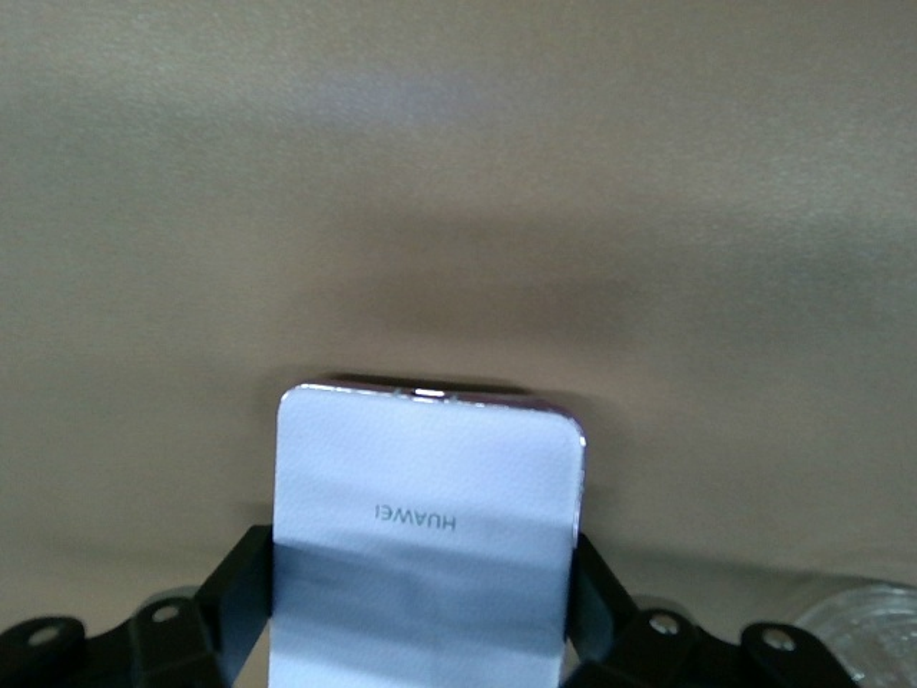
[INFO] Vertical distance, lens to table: 0.14 m
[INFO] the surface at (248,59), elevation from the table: 0.00 m
